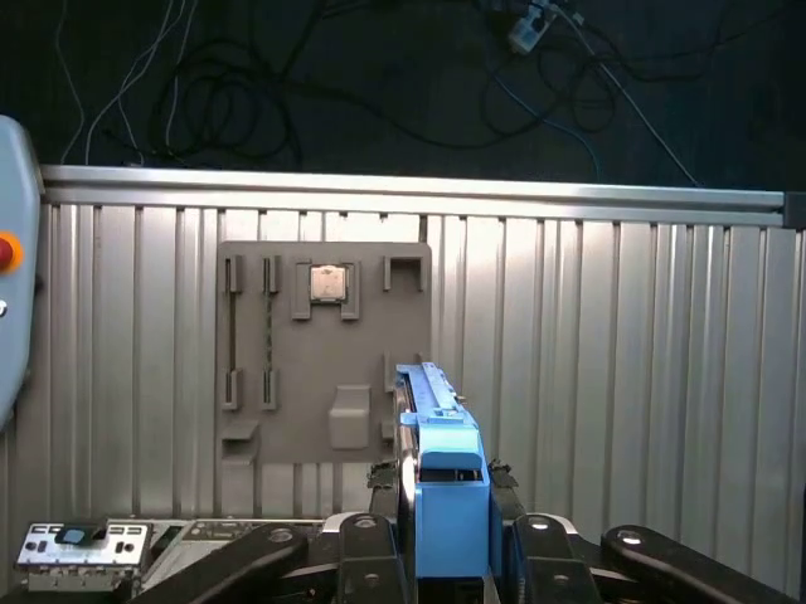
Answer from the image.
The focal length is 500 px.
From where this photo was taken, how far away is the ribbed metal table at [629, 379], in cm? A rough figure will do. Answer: 52 centimetres.
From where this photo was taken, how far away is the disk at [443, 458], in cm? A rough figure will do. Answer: 14 centimetres.
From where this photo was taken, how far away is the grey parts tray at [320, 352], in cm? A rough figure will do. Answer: 49 centimetres.
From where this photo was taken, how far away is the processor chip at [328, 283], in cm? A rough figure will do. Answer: 48 centimetres.
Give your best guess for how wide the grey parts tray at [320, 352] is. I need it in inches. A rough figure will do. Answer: 8 inches.
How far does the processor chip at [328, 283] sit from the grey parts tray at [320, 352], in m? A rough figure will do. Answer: 0.07 metres.
